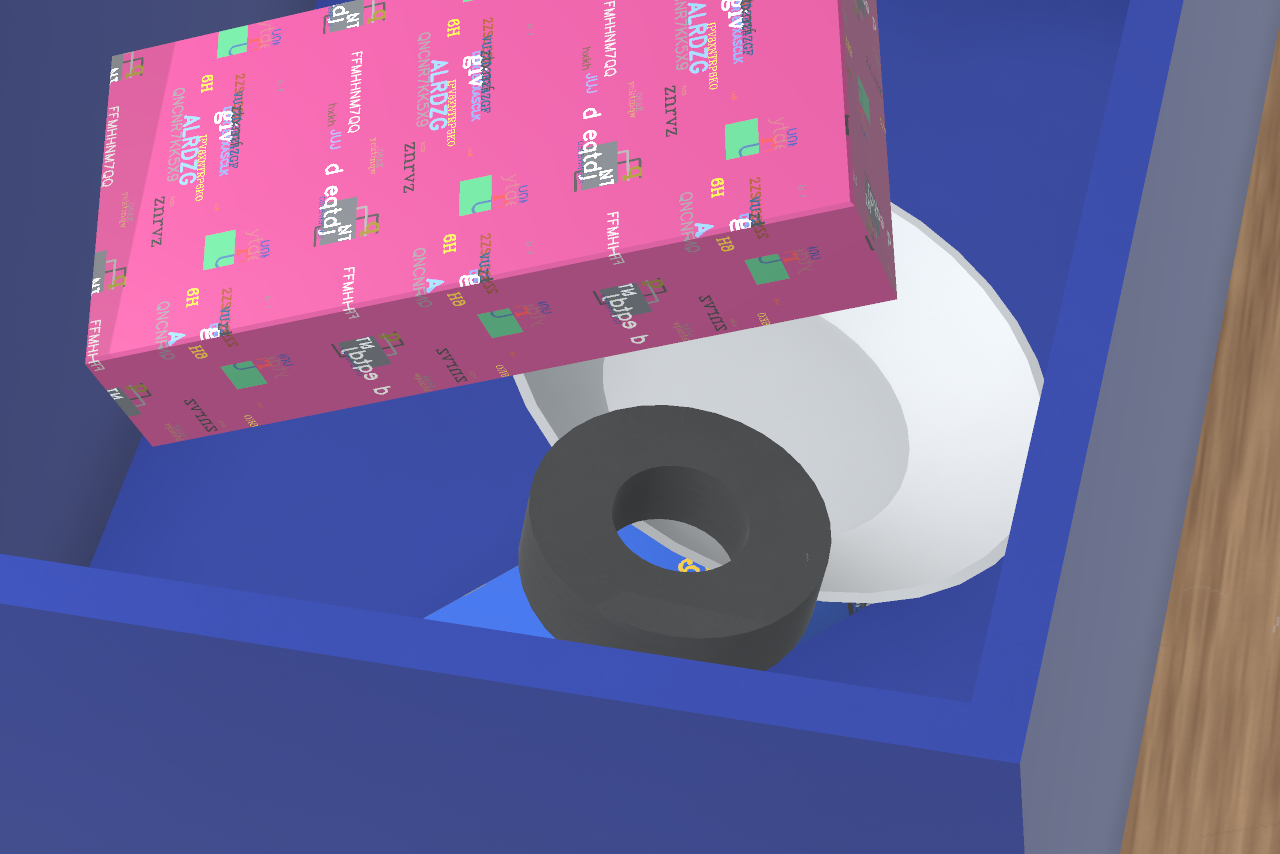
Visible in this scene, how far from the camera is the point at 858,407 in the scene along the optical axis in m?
0.888

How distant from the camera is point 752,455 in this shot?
2.639ft

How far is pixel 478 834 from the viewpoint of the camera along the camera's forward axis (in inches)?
27.65

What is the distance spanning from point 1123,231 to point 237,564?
32.9cm

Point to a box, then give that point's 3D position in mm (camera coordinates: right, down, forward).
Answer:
(475, 196), at (-36, -50, 744)

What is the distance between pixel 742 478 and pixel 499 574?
14.4 cm

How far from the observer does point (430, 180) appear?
0.750 meters

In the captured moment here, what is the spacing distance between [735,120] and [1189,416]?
20.6 cm

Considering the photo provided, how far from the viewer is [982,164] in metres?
0.990

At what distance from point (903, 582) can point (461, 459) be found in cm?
16.6

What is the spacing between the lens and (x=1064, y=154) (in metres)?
0.989

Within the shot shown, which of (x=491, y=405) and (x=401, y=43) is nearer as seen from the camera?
(x=401, y=43)

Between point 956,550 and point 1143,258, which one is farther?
point 956,550

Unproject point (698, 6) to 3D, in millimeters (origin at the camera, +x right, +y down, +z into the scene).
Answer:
(13, -92, 753)

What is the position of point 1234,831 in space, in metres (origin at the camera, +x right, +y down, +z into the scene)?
(0.148, 0.101, 0.859)

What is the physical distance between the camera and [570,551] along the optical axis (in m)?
0.776

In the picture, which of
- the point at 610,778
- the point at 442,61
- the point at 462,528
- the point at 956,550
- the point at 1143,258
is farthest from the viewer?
the point at 462,528

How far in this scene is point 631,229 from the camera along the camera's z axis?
28.57 inches
